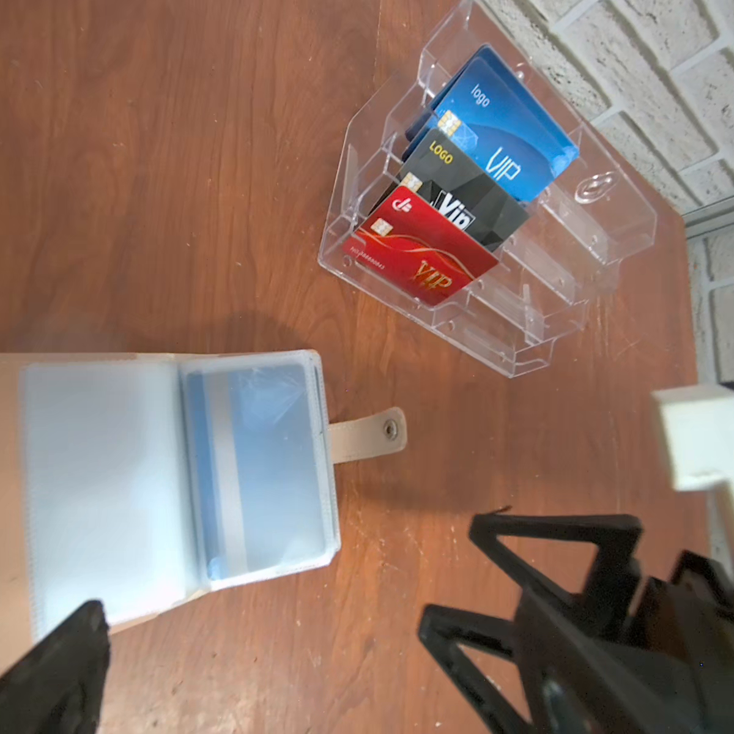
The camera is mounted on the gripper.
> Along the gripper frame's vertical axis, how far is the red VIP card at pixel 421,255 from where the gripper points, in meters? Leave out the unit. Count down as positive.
-0.035
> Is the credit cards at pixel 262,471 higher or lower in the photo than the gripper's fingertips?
higher
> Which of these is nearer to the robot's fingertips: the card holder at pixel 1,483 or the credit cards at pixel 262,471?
credit cards
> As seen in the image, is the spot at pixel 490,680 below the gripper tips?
yes
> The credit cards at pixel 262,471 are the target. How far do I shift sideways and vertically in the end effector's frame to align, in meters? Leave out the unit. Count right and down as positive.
[-0.024, 0.037]
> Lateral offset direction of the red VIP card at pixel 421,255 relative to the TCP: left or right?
right
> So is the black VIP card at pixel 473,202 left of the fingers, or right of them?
right
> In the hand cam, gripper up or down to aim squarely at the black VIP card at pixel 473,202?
up
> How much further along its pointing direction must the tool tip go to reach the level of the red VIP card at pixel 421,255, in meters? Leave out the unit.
0.205
